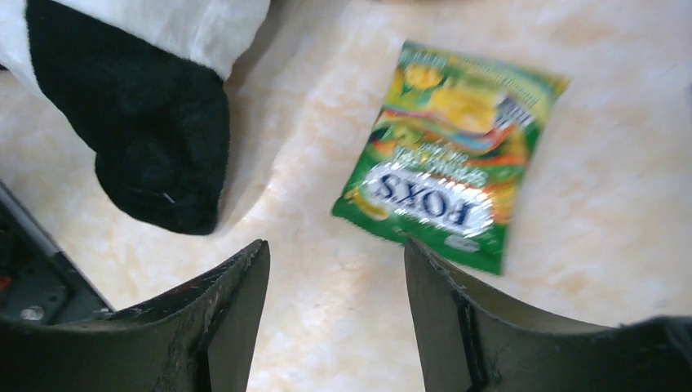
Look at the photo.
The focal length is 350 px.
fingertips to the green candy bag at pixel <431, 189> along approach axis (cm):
10.0
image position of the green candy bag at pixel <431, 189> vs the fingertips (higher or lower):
higher
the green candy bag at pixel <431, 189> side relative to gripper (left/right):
right
